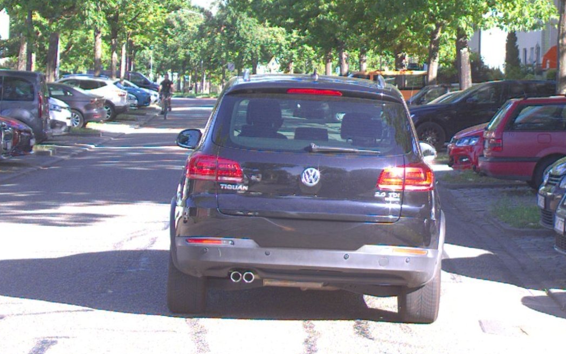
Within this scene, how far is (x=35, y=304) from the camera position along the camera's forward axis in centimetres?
1344

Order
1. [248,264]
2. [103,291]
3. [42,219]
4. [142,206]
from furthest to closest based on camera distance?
[142,206] → [42,219] → [103,291] → [248,264]

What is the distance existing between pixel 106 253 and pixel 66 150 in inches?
917

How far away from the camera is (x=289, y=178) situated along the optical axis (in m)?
11.4

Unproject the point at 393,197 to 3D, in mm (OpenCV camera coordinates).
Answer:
(685, 129, 11465)

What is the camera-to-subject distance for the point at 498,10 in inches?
2209

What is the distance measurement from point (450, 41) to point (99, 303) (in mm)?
53867

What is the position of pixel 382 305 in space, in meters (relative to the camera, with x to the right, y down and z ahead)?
(0.65, 0.83, 12.04)

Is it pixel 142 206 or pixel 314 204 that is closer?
pixel 314 204

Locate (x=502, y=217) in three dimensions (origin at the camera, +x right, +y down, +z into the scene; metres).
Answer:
(2.71, 0.50, 22.80)

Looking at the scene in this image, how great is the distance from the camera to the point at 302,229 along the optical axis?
37.3 feet

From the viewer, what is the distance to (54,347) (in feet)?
36.7

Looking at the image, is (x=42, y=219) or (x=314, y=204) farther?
(x=42, y=219)

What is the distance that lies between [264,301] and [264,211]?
31.3 inches

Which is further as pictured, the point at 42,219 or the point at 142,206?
the point at 142,206

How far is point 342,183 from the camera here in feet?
37.4

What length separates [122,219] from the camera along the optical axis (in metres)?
21.7

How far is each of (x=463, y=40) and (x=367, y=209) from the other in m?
54.1

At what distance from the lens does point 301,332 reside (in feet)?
39.7

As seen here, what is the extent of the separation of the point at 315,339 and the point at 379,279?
0.67m

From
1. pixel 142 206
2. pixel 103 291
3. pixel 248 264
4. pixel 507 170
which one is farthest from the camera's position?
pixel 507 170

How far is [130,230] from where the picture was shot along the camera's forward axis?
19.9 metres

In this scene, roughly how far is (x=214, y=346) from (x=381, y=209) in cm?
134
